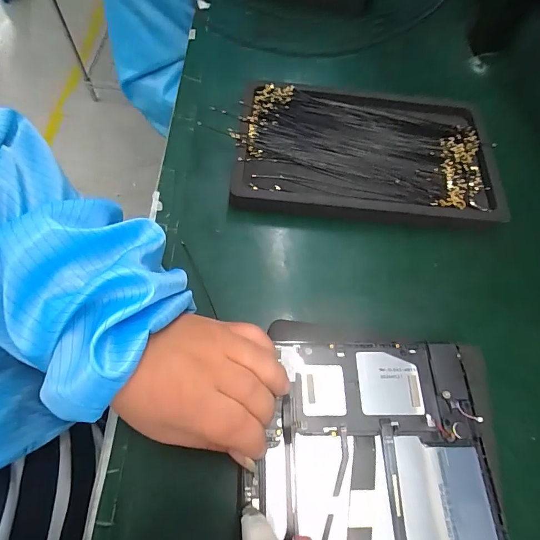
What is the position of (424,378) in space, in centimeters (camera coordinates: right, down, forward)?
(10.5, 7.3, 25.3)

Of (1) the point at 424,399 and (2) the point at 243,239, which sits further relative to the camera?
(2) the point at 243,239

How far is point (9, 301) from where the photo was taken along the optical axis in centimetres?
20.0

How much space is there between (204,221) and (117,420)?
0.168m

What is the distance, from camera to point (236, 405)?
0.203 metres

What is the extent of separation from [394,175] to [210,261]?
0.625 ft

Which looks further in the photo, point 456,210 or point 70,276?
point 456,210

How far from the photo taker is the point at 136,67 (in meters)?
0.734

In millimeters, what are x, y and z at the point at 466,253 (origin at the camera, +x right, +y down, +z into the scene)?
(172, -15, 328)

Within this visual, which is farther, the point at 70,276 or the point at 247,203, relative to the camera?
the point at 247,203

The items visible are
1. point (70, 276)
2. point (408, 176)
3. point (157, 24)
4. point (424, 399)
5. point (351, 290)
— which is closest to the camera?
point (70, 276)

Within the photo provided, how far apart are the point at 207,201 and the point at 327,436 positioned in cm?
21.2

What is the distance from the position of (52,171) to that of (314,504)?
26.3cm

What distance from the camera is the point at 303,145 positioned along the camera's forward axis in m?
0.361

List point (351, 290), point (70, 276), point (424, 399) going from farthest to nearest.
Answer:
point (351, 290) → point (424, 399) → point (70, 276)

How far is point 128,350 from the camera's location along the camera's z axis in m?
0.189

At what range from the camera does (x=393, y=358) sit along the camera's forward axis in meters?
0.259

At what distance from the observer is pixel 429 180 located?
349 mm

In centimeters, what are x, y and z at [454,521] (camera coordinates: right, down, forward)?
(10.7, 14.6, 21.7)

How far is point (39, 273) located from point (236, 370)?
4.75 inches

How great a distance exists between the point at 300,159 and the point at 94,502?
312 mm

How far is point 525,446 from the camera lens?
0.844ft

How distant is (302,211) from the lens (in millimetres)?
326
